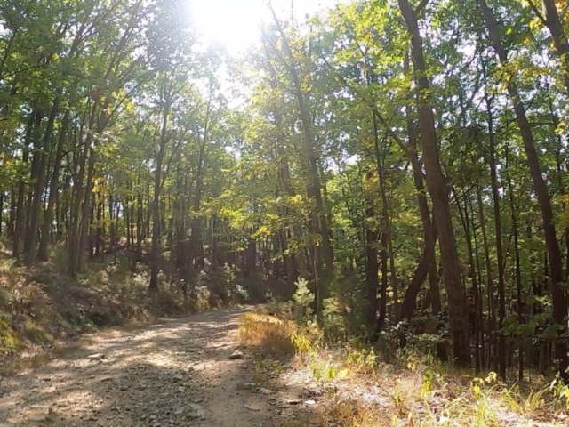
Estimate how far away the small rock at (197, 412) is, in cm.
585.4
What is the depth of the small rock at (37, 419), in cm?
550.4
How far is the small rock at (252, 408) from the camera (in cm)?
591.4
